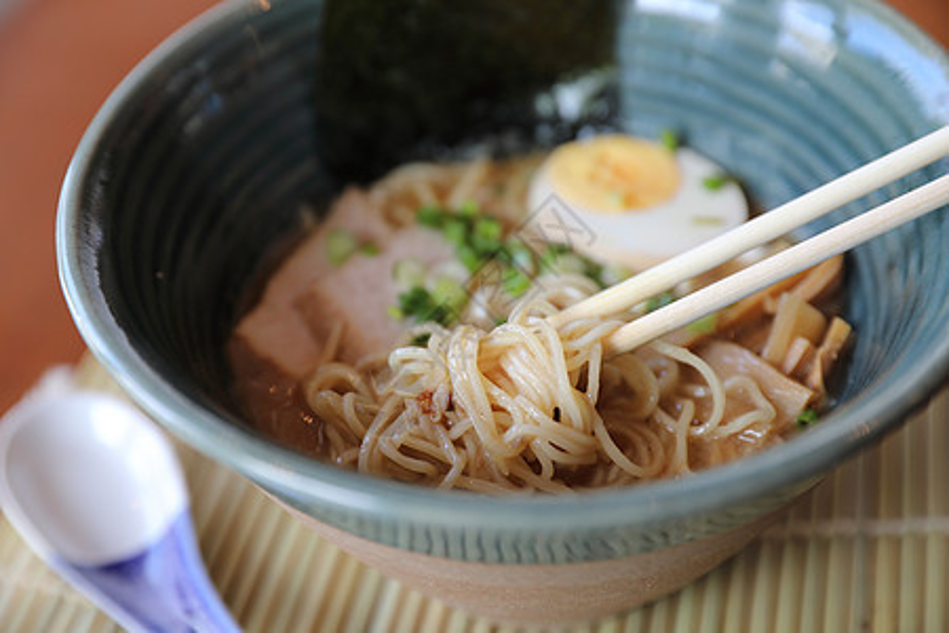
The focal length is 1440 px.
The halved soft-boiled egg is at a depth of 34.7 cm.
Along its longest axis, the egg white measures 5.1 cm.
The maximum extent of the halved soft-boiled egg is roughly 5.3 cm.
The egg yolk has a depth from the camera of 35.2 cm.
